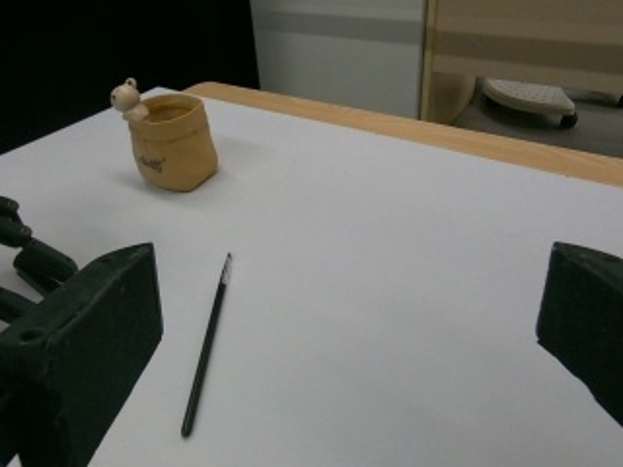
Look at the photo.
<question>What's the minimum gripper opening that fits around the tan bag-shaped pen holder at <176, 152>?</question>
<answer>I'd estimate 0.073 m.</answer>
